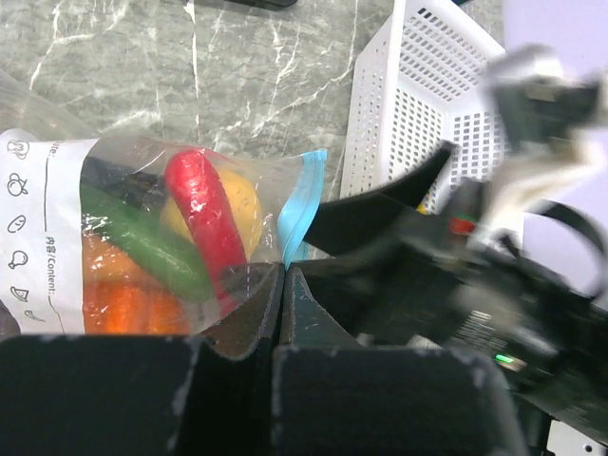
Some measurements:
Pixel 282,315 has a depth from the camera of 3.9 in.
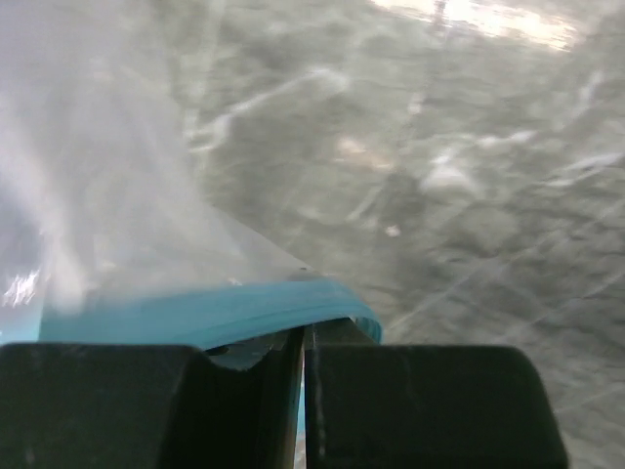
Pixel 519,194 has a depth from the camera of 5.5 in.
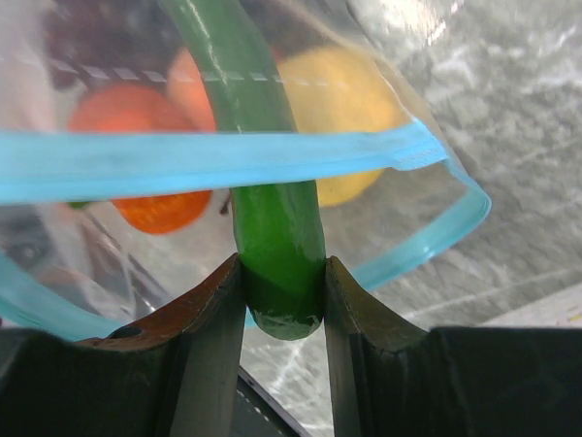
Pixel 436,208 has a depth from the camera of 9.5 in.
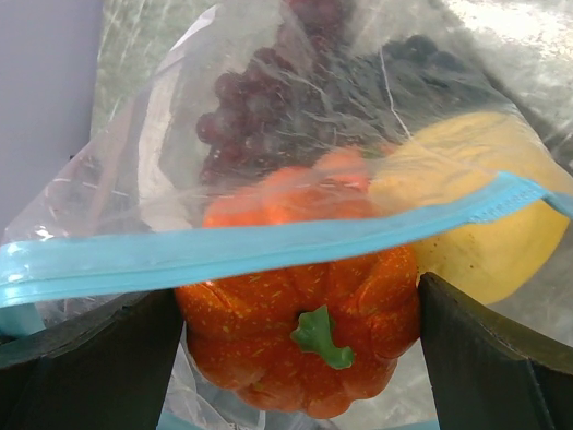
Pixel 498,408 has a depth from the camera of 3.1 in.
